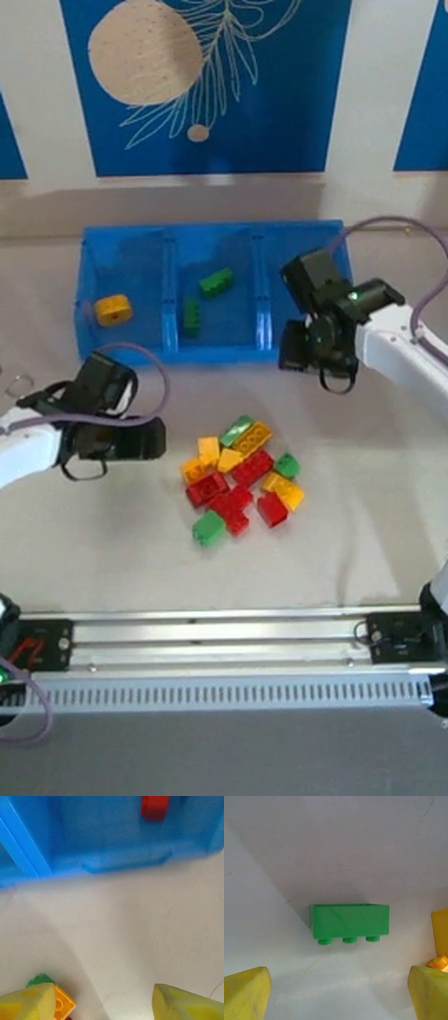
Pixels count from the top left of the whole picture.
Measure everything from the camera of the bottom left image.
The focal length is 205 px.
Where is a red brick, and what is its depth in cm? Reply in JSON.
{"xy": [154, 806], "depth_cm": 18.5}
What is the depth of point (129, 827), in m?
0.217
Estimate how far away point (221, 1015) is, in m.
0.066
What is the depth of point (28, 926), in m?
0.240
